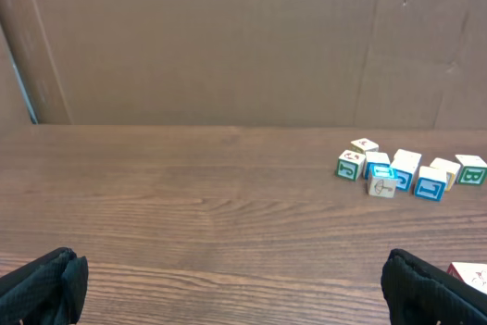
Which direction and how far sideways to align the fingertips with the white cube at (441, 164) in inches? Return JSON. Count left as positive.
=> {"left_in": -11.3}
